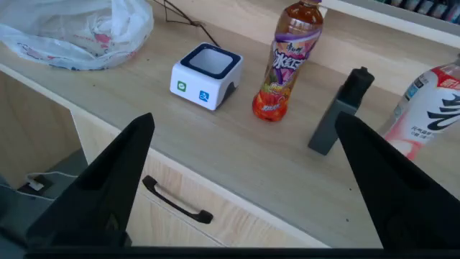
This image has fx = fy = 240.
(1) Give your best guess for how wide the white barcode scanner is. Give it in meters. Roughly is fine. Digits only.
Solution: 0.12
(2) How far is the white barcode scanner from me, looking through this camera (meters)? Roughly is fine. Digits only.
Solution: 0.40
(3) Please tell me whether the black cap or the white shopping bag is farther from the camera.
Solution: white shopping bag
(4) What is the direct line distance between the tea bottle and the black cap (meters)? Roughly is fine. Digits only.
Solution: 0.10
